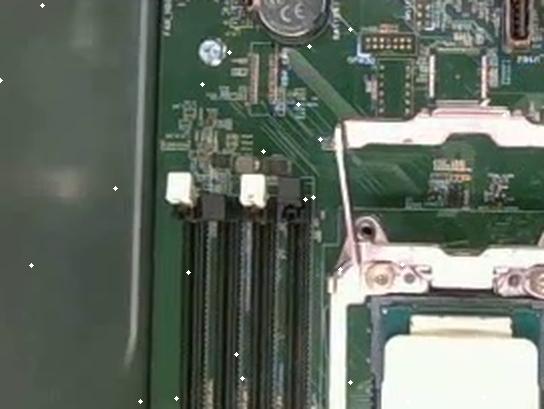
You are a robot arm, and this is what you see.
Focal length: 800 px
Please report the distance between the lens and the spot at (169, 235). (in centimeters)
Somewhere near 24.2 centimeters.
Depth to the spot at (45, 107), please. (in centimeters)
The depth is 18.6 centimeters.
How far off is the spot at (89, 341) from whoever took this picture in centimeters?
21.5 centimeters from the camera.
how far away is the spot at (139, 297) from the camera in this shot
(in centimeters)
About 24.1 centimeters.
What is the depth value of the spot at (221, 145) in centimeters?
About 23.9 centimeters from the camera.
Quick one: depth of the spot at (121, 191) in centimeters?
Depth: 22.9 centimeters.
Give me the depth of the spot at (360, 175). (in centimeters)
Roughly 23.0 centimeters.
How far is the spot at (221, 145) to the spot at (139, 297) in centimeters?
Just about 5.0 centimeters.
